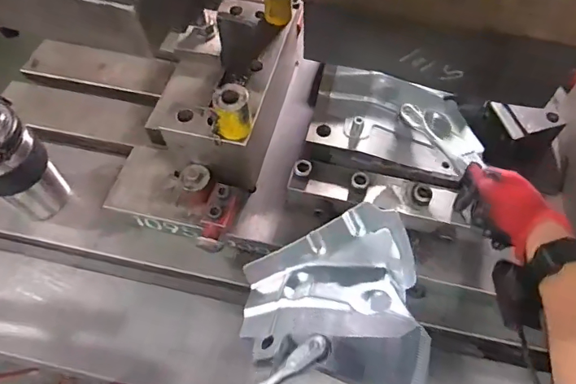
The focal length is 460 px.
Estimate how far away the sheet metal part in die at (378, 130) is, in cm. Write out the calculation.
Edges: (313, 110), (483, 147)
True size ≈ 23.7 cm
Size in pixels = sqrt((483 - 313)^2 + (147 - 110)^2) = 174 px
Distance = focal length * true size / size in pixels = 460 * 23.7 / 174 = 62.7 cm
